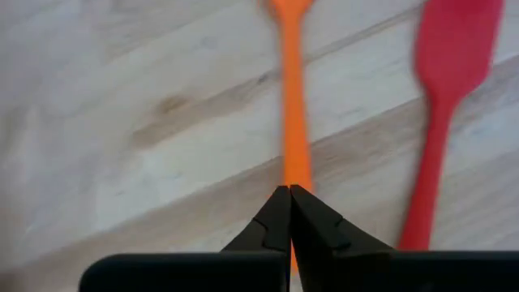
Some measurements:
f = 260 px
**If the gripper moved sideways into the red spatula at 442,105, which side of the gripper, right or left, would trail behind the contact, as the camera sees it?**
left

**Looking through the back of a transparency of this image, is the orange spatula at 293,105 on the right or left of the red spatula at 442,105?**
right

